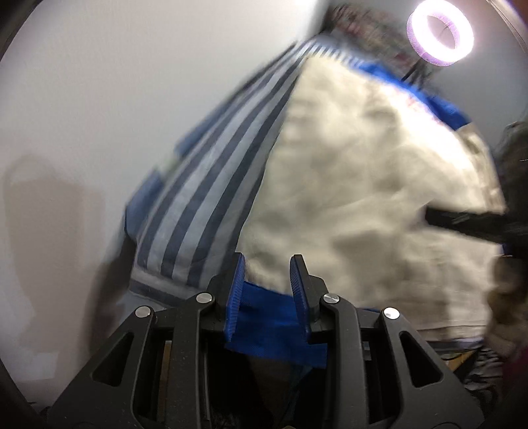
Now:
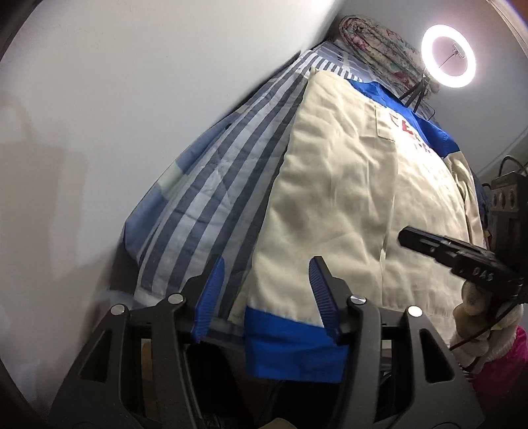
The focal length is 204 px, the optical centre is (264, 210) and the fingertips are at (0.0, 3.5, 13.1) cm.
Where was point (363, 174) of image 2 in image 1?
[365, 148]
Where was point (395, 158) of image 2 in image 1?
[401, 132]
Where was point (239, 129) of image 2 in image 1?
[234, 113]
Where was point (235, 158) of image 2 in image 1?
[230, 140]
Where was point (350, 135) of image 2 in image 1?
[350, 114]
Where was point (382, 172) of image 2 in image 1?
[387, 146]
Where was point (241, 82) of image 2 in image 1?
[235, 74]
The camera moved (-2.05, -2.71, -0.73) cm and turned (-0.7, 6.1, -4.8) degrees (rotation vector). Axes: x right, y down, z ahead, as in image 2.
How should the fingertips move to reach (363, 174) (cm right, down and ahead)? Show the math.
Same point in image 1: (365, 148)
Lens distortion: too large to triangulate
Depth by eye ≈ 23.2 cm
Right of the camera ≈ 12.4 cm
Down from the camera ≈ -4.4 cm
From the fingertips = (right, down, depth) − fingertips = (12.4, -4.4, 23.2) − (0.0, 3.5, 13.1) = (12.4, -7.9, 10.1) cm
Between the fingers? no
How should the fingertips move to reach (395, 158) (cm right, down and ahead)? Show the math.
Same point in image 1: (401, 132)
Lens distortion: too large to triangulate
Depth by eye ≈ 25.8 cm
Right of the camera ≈ 20.0 cm
Down from the camera ≈ -7.9 cm
From the fingertips = (right, down, depth) − fingertips = (20.0, -7.9, 25.8) − (0.0, 3.5, 13.1) = (20.0, -11.4, 12.7) cm
Between the fingers? no
